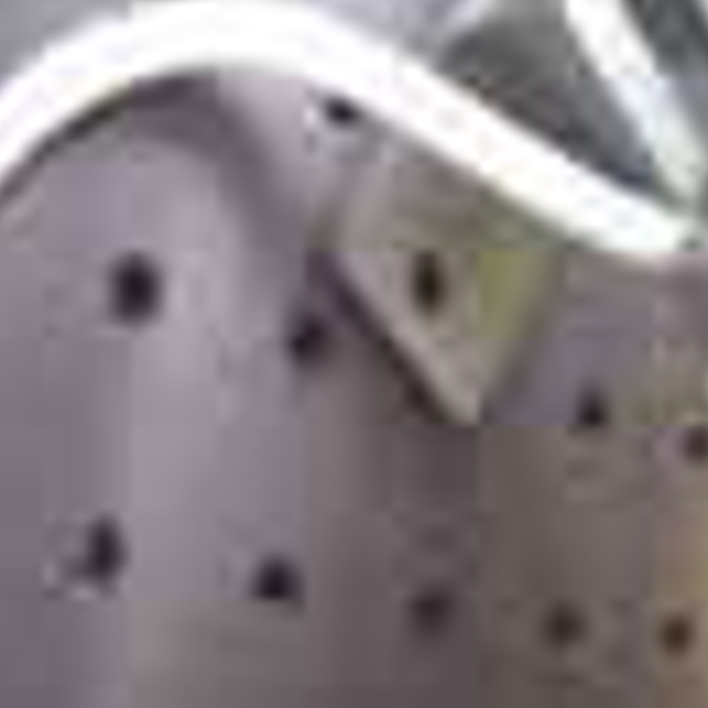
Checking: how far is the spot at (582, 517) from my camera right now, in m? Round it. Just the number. 0.17
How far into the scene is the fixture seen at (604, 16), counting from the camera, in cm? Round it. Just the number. 13
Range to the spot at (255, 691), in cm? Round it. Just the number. 15
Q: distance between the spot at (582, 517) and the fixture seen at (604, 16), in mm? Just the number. 64
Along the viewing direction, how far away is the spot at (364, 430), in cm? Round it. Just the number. 15
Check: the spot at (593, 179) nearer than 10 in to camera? Yes.
